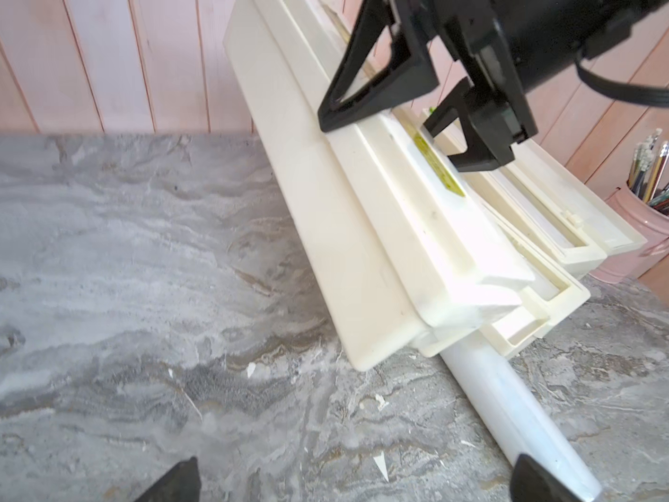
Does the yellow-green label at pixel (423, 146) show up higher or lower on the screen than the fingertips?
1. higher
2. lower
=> 1
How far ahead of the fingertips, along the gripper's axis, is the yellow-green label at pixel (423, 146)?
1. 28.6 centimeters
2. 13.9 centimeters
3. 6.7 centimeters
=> 2
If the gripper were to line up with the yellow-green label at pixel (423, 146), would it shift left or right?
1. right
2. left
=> 1
